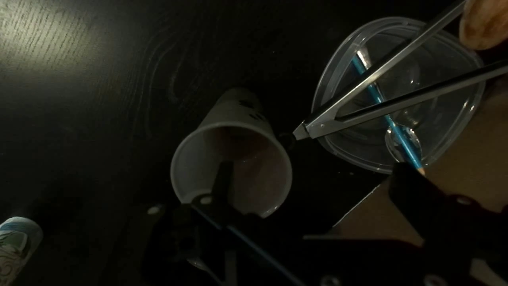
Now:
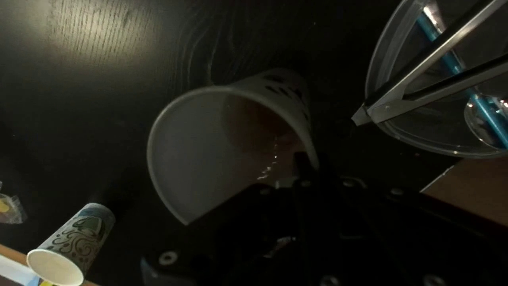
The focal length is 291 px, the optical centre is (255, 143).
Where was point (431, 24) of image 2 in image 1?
[362, 64]
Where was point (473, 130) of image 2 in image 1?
[391, 151]
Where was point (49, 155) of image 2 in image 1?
out of view
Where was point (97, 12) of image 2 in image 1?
[59, 13]
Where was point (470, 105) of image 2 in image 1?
[389, 131]
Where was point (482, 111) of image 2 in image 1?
[397, 136]
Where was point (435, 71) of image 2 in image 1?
[364, 103]
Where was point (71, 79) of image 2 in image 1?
[16, 76]
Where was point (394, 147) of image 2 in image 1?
[331, 165]
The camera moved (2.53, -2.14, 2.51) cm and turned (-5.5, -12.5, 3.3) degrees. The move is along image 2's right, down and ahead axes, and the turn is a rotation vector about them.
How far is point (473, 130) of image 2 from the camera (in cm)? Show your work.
Match in image 1: (391, 151)
Lens distortion: small
With the camera's turn undone = (391, 151) rotated by (5.5, 12.5, -3.3) degrees = (479, 111)
Shift in y = 111 - 130 = -19 px
Pixels from centre = 111 - 143 = -32 px
Depth = (focal length × move down - pixels from centre × move ahead) / shift = (291 × (-2.14) - (-32) × 2.51) / (-19) = (-622.74 - (-80.32)) / (-19) = -542.42 / (-19) = 28.5 cm
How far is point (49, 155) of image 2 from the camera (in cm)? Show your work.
Match in image 1: out of view, so can't triangulate
Depth by eye ≈ 46.8 cm
